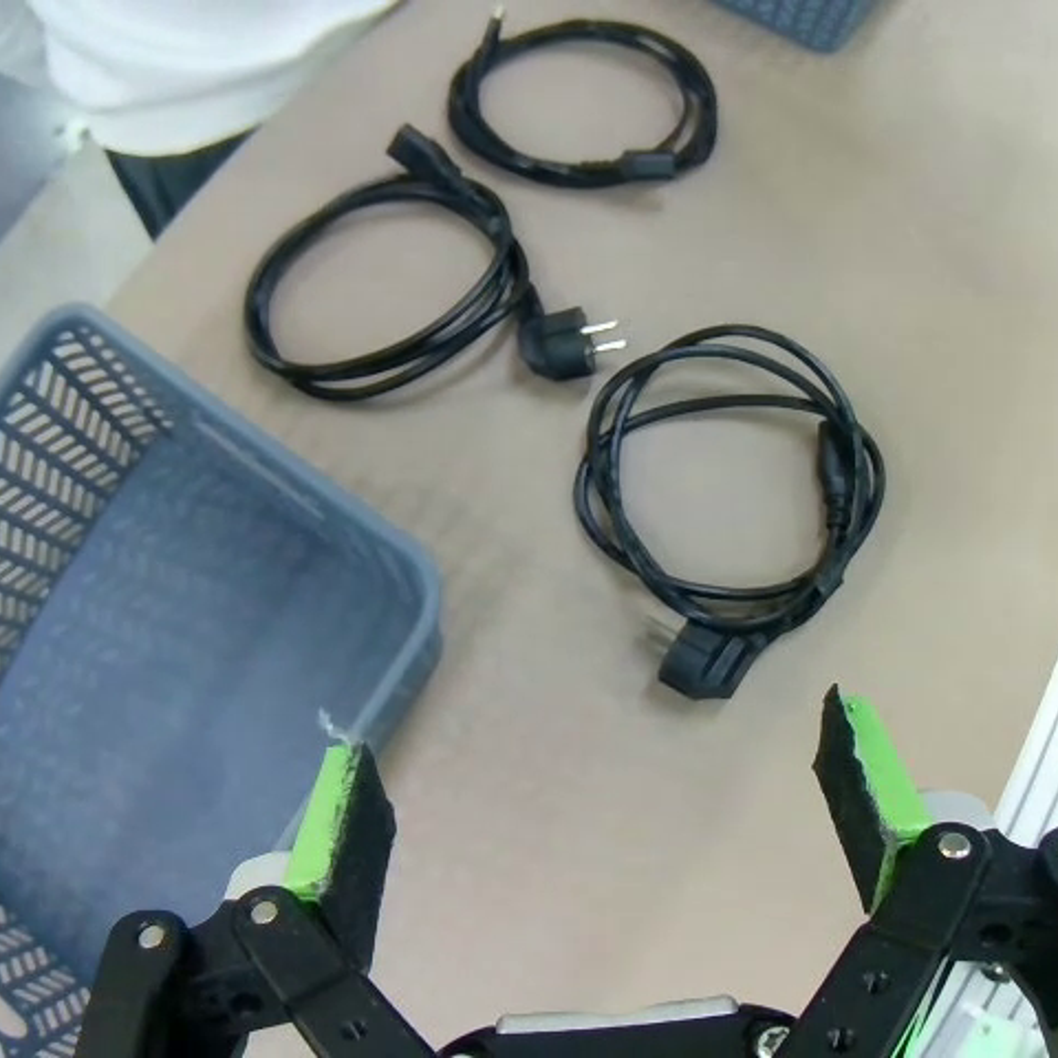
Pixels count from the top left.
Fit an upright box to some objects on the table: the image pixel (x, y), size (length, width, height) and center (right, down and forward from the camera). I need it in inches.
1. black power cable: [724, 631], [7.2, 6.4, 1.3], [4.2, -1.0, 15.6] in
2. black power cable: [693, 139], [6.6, 5.9, 1.3], [1.2, -10.6, 17.9] in

